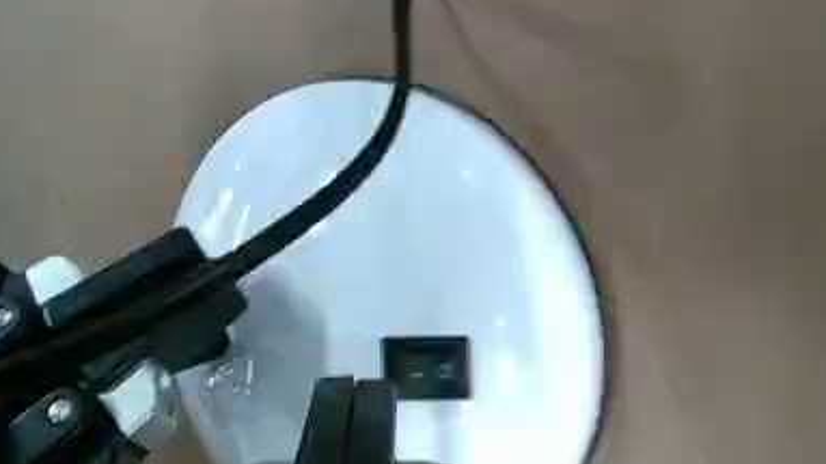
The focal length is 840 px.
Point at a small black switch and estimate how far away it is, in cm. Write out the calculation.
Position in the image: (428, 365)
Edges: (382, 367), (469, 367)
Span in the image = 469 - 382 = 87 px
Actual span ≈ 2.3 cm
Depth = focal length × actual span / span in the image = 840 × 2.3 / 87 = 22.2 cm
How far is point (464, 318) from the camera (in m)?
0.207
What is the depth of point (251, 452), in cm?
23.8
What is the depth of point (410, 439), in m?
0.213
